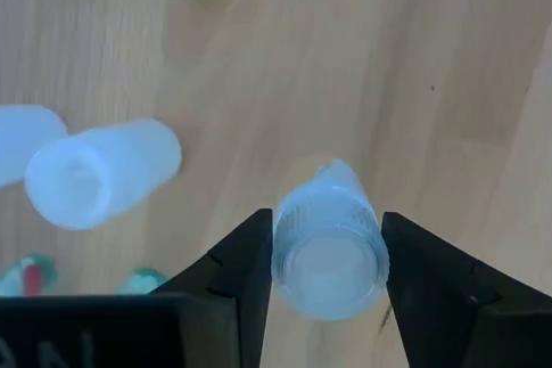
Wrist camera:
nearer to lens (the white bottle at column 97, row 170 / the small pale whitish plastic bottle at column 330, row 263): small pale whitish plastic bottle
